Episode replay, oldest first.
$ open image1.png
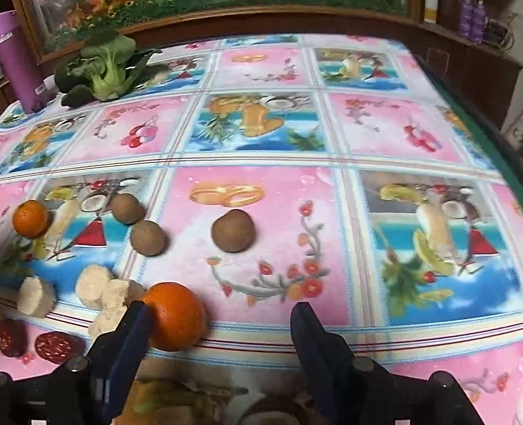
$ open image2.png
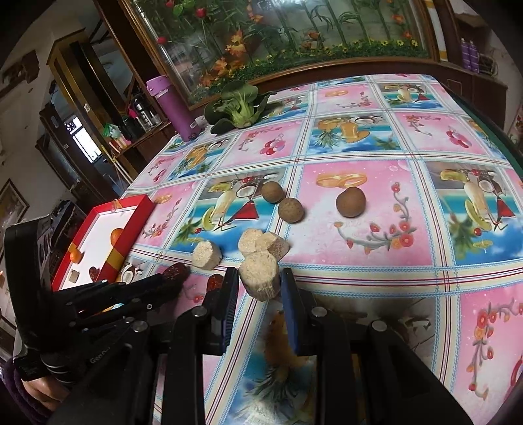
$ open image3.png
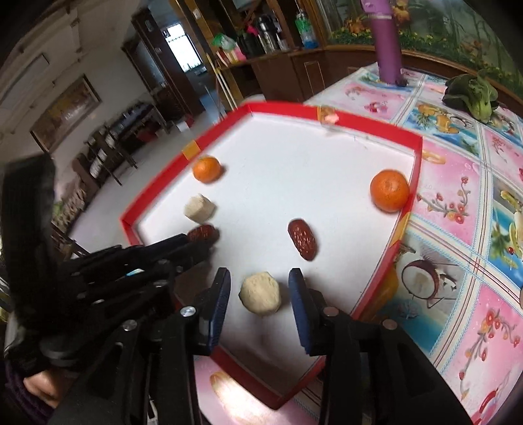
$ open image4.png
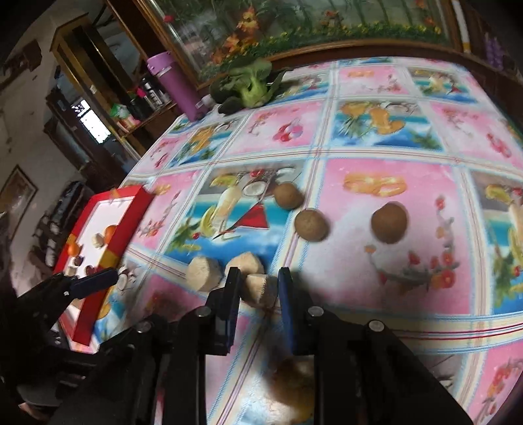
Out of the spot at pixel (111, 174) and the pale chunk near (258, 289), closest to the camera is the pale chunk near (258, 289).
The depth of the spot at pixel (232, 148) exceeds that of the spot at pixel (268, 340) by 6.1in.
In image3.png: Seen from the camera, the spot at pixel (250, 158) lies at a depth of 9.0in.
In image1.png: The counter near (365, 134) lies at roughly 10.1in from the camera.
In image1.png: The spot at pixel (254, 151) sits 9.4in from the camera.
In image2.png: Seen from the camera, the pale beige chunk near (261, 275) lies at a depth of 4.4in.
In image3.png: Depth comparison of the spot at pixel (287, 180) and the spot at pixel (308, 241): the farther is the spot at pixel (287, 180).
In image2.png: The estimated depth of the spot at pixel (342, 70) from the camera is 31.5in.
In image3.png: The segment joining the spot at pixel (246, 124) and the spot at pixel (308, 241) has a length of 8.9in.
